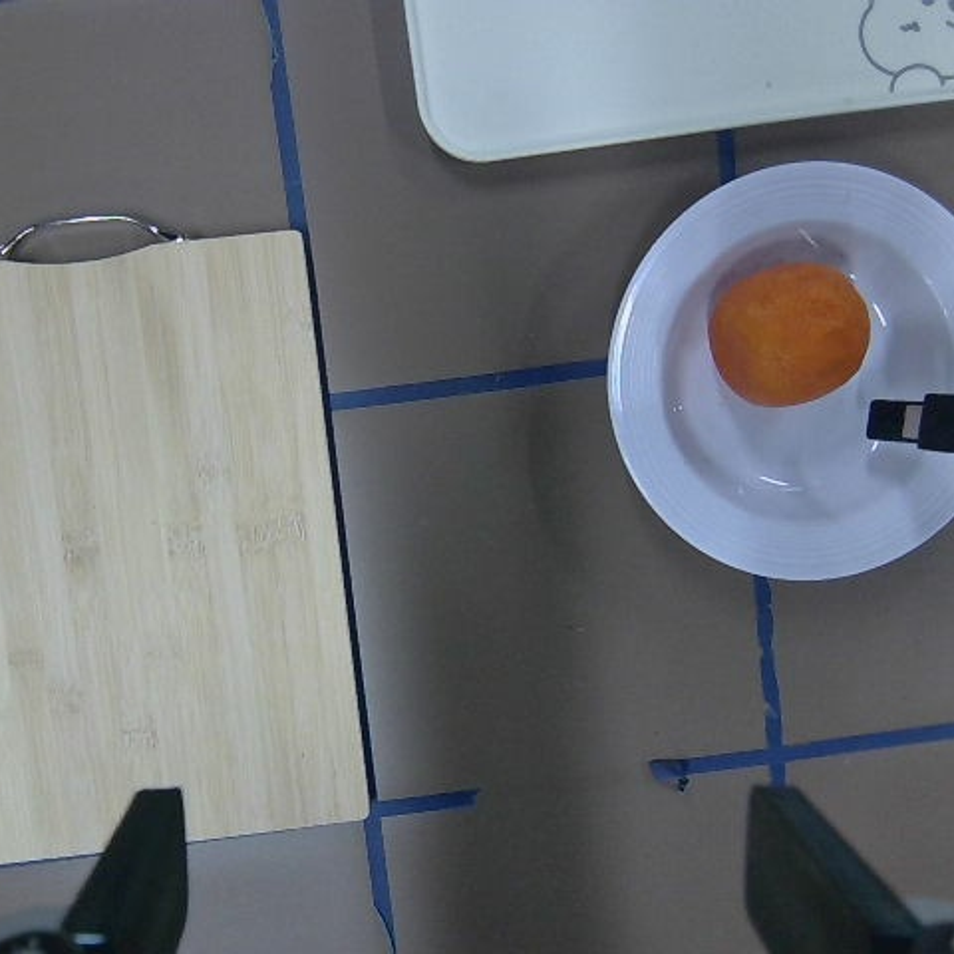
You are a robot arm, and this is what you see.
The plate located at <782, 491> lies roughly 42 centimetres from the fingertips.
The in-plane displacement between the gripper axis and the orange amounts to 18 centimetres to the right and 10 centimetres up.
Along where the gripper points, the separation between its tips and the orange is 31 centimetres.
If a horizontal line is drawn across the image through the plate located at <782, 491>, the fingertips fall below it.
